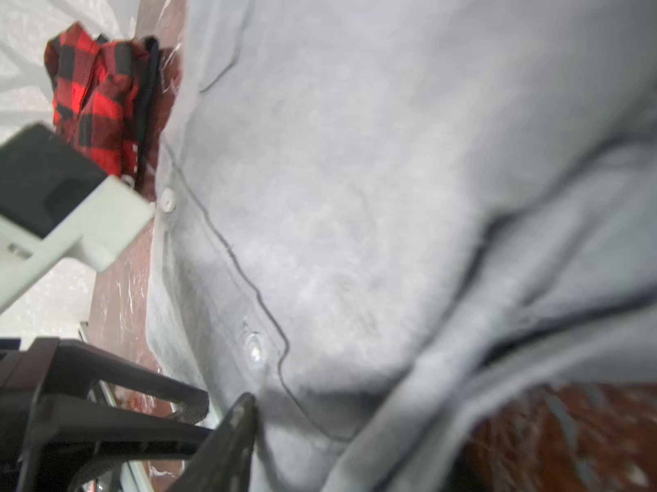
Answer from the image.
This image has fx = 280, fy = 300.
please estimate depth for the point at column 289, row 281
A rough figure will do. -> around 0.09 metres
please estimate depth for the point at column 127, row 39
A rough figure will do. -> around 0.59 metres
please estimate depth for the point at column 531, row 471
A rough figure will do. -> around 0.08 metres
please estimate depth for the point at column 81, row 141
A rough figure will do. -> around 0.34 metres
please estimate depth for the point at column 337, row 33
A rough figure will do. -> around 0.07 metres
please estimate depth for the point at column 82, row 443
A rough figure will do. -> around 0.08 metres
